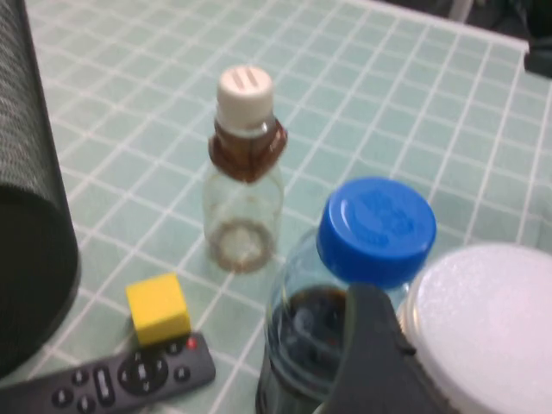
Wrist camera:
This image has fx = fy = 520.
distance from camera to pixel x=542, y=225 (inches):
17.7
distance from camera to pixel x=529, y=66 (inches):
15.6
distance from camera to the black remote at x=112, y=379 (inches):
13.0
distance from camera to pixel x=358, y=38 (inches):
24.2
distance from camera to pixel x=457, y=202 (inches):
18.2
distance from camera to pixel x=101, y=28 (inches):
23.3
